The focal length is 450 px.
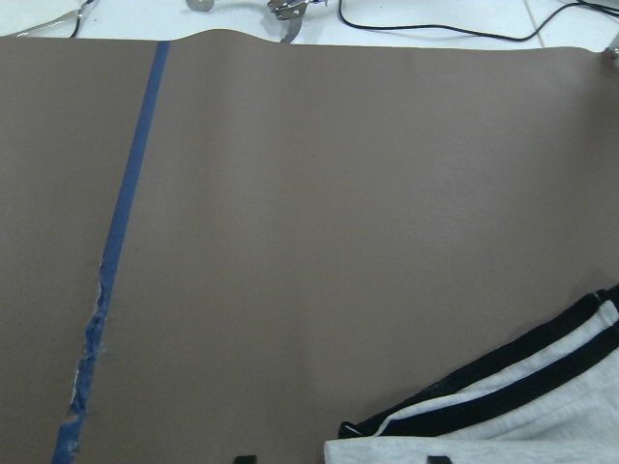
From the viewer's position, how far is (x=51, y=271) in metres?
0.263

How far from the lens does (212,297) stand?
25.7 cm

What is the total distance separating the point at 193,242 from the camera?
275mm

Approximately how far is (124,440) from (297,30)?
45.3 cm

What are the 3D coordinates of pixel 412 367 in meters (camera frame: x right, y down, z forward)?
(0.055, 0.071, 0.241)

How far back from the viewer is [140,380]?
0.233m

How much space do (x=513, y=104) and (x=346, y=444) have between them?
0.275 m

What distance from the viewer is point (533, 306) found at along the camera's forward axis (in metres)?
0.261

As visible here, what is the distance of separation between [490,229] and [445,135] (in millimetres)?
81

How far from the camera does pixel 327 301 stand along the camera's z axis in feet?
0.849

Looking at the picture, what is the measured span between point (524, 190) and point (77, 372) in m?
0.293

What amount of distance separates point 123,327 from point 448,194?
21.5cm

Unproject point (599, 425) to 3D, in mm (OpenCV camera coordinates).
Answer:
(147, 97, 227)

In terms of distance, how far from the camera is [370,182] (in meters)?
0.303

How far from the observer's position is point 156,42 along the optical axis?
1.199 ft

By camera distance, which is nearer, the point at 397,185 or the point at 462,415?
the point at 462,415

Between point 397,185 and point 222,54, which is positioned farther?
point 222,54

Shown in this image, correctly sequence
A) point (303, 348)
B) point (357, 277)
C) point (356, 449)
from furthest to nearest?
point (357, 277) > point (303, 348) > point (356, 449)

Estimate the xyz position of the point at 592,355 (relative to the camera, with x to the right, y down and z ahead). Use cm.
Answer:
(15.4, 6.6, 24.4)

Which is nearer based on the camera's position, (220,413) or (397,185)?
(220,413)

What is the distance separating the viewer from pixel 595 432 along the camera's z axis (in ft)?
0.740

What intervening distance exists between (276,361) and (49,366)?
118mm

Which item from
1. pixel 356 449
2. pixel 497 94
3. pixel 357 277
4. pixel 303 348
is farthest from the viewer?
pixel 497 94
